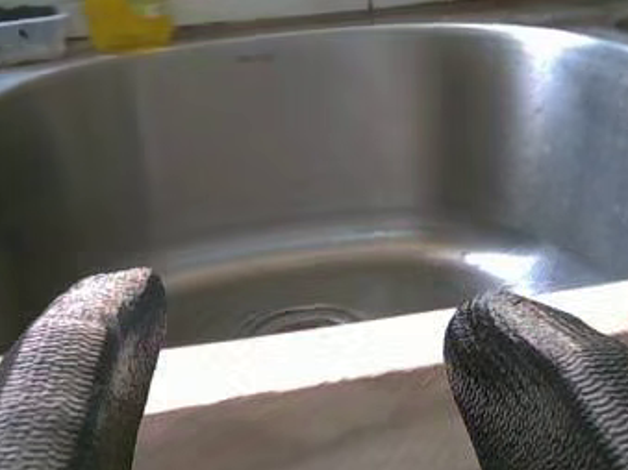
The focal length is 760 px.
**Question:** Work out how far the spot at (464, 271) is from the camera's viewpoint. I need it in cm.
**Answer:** 61.9

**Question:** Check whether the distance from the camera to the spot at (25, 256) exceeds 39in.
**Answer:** No

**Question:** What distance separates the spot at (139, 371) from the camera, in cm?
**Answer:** 8.8

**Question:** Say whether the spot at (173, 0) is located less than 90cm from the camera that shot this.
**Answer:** Yes

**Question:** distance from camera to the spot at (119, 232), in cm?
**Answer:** 58.0

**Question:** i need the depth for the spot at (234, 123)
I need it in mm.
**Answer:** 607

